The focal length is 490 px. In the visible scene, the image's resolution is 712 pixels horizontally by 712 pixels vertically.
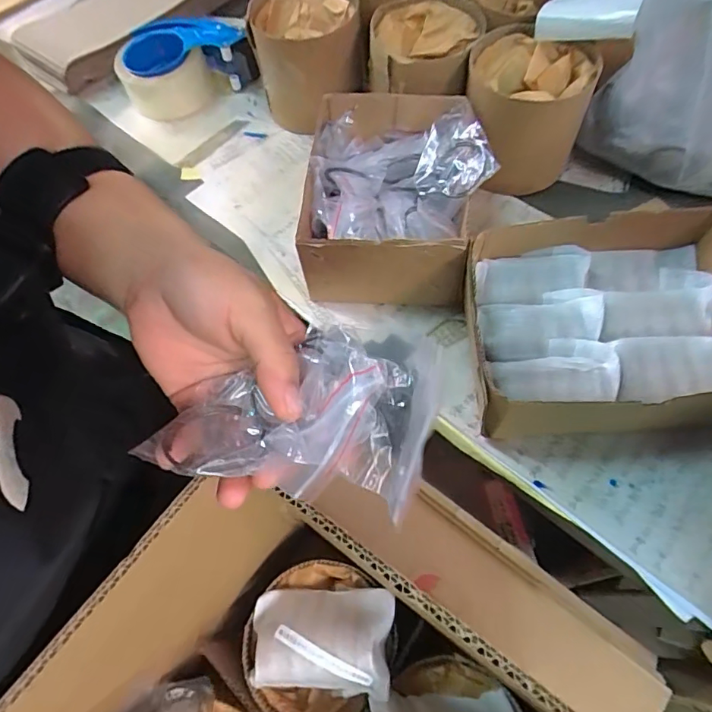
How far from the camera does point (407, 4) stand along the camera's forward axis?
0.543 metres

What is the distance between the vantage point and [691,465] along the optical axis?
38.8 centimetres

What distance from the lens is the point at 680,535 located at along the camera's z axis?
1.215ft

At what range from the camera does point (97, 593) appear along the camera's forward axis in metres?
0.251

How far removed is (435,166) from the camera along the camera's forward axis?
16.95 inches

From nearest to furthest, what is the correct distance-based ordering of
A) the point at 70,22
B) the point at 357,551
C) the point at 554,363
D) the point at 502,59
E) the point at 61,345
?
the point at 357,551
the point at 61,345
the point at 554,363
the point at 502,59
the point at 70,22

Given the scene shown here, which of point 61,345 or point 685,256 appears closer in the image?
point 61,345

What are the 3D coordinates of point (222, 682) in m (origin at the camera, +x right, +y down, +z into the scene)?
(-0.101, 0.248, 0.373)

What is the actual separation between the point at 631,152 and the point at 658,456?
30.7 cm

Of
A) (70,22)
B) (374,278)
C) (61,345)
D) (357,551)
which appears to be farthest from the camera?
(70,22)

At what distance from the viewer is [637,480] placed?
0.389 metres

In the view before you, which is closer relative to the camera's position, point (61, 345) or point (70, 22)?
point (61, 345)

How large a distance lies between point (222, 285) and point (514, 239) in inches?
10.85

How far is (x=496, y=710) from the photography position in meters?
0.360

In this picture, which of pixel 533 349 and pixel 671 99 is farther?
pixel 671 99

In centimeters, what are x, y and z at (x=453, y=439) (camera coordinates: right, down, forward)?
(8.4, 7.3, 42.6)

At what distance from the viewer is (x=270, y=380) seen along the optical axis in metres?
0.223

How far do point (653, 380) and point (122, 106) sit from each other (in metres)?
0.691

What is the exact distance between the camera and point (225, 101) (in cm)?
63.5

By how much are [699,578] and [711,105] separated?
40.2cm

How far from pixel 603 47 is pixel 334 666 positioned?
1.937 feet

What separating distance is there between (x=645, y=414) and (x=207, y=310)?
0.309 meters

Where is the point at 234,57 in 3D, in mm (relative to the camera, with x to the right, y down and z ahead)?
(-150, -367, 604)
